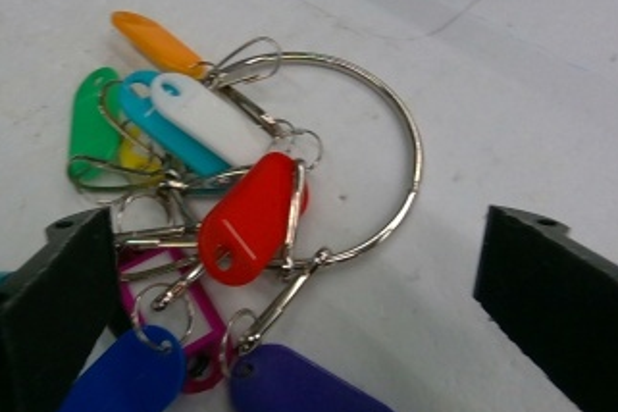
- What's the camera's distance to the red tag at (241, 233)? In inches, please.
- About 4.3 inches
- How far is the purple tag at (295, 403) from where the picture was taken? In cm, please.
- About 10.5 centimeters
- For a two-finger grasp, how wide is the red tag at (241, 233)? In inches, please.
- About 0.8 inches
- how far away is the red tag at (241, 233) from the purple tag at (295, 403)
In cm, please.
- About 4.5 centimeters
